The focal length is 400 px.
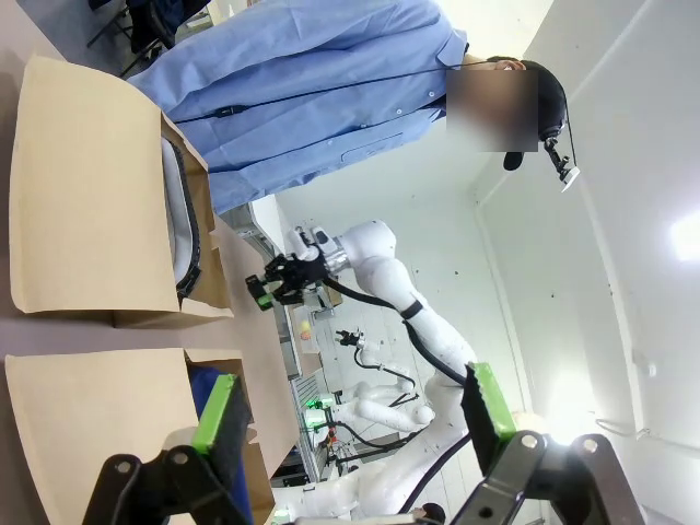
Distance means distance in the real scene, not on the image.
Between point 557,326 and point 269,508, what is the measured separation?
2.69 meters

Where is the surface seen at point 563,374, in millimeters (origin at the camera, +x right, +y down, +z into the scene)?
(1577, 784, 2572)

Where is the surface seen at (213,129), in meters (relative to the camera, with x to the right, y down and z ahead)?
(-0.247, -0.251, 0.661)

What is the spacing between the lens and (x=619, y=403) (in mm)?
1928

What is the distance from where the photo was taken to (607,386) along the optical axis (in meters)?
2.05

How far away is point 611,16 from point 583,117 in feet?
2.09

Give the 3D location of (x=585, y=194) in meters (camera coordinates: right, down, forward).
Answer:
(1.373, -0.433, 2.011)

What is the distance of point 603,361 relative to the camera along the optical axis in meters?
2.09

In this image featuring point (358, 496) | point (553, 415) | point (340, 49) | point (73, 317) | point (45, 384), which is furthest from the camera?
point (553, 415)

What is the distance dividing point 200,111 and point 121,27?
180.8cm

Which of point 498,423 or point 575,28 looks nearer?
point 498,423

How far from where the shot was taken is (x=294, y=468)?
2167 mm

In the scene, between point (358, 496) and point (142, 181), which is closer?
point (142, 181)

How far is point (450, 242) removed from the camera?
3598 mm

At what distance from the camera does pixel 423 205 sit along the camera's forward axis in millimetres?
3696

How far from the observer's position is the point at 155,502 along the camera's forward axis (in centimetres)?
8.3

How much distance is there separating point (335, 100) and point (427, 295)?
2.99 meters

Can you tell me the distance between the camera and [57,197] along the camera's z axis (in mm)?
233

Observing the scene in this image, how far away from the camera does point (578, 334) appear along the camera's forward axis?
2.34 metres

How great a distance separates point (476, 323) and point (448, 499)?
5.634 ft

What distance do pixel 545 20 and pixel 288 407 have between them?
2484mm

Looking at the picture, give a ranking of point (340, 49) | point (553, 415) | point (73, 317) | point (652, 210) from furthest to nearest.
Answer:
point (553, 415), point (652, 210), point (340, 49), point (73, 317)

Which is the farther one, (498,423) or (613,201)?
(613,201)
